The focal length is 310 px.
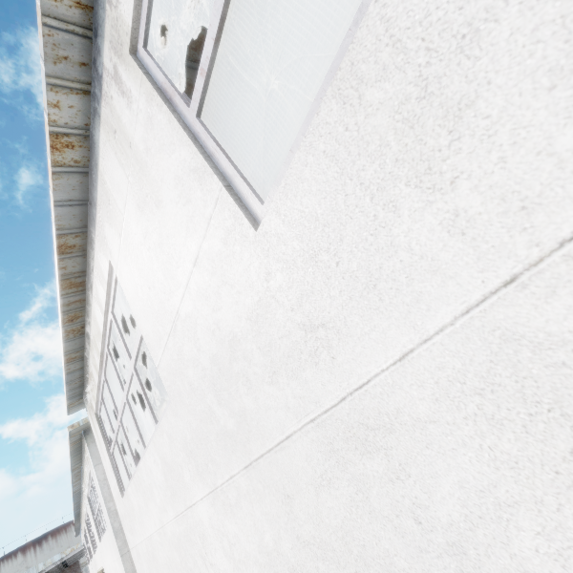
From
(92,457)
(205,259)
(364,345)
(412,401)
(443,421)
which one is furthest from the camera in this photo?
(92,457)

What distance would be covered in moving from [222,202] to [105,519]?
1314 centimetres

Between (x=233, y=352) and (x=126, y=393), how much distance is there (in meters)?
3.84

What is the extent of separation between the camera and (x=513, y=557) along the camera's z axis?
3.25 ft

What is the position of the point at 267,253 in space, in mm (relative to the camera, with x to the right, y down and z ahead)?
(-100, -176, 1657)

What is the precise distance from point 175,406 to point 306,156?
2.85 m

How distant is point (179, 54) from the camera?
3.67 meters

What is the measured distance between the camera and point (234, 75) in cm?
428

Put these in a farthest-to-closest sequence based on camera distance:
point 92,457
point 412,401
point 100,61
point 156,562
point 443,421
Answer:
point 92,457
point 156,562
point 100,61
point 412,401
point 443,421

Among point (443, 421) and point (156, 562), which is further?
point (156, 562)

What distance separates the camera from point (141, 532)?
227 inches

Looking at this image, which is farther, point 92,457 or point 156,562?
point 92,457

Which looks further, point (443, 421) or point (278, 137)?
point (278, 137)

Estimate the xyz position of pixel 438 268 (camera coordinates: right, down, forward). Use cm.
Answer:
(51, -6, 102)

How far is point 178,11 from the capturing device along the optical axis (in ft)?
11.0

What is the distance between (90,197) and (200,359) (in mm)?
3173

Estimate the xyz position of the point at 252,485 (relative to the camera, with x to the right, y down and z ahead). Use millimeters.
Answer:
(-249, 1470, 2222)

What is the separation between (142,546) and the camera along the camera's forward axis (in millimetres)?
5948

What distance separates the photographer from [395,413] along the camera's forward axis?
4.04 feet

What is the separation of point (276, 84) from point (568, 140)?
4.99m

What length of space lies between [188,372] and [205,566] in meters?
2.40

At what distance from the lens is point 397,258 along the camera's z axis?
1.12m

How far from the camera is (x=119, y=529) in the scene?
367 inches
